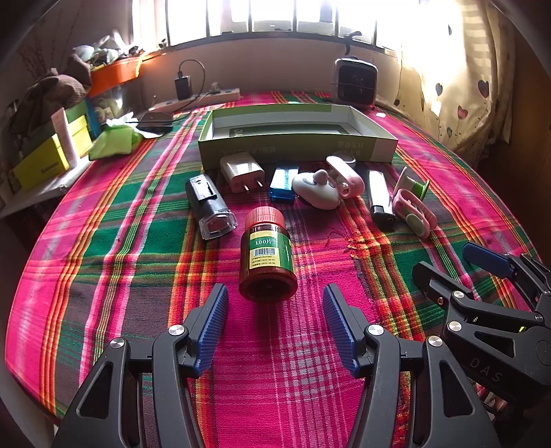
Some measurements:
pixel (421,298) or pixel (102,142) nearer to camera Pixel (421,298)
Who is nearer to the camera, pixel (141,333) or pixel (206,142)? Pixel (141,333)
Pixel (146,376) vs pixel (345,199): is the first one nearer the camera? Write 1 for yes and 0 for no. 1
Estimate how far from the lens pixel (334,267) is. About 0.137m
How far is pixel (102,142) away from pixel (345,199)? About 0.377m
Find the distance between pixel (146,376) and pixel (334,267). About 0.138m
